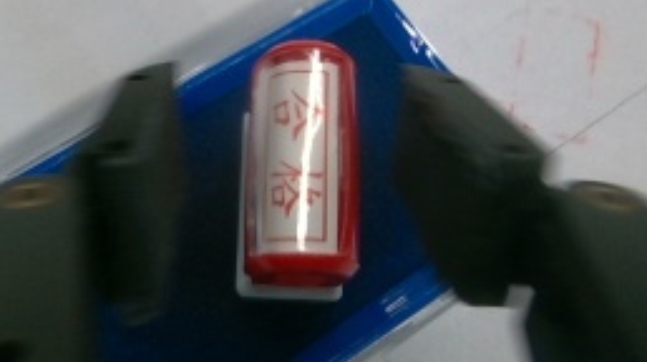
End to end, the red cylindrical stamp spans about 2 in.
